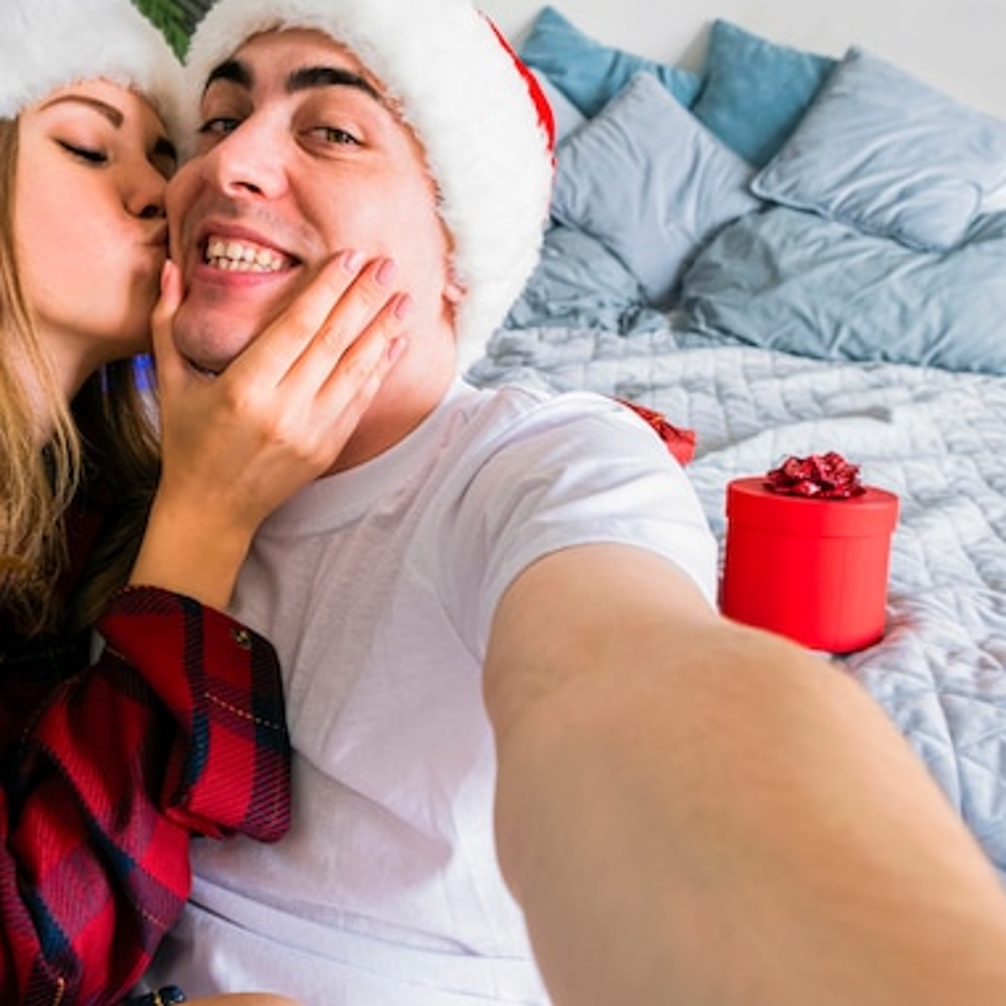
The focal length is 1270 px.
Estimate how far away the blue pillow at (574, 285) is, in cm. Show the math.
Edge pixels: (514, 307), (643, 307)
Real span ≈ 30.2 cm
Apparent span = 643 − 514 = 129 px
Depth = focal length × real span ÷ apparent span = 1270 × 30.2 ÷ 129 = 297.3 cm
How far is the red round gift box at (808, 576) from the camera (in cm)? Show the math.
Edge pixels: (722, 564), (890, 564)
Real span ≈ 18.3 cm
Apparent span = 890 − 722 = 168 px
Depth = focal length × real span ÷ apparent span = 1270 × 18.3 ÷ 168 = 138.3 cm
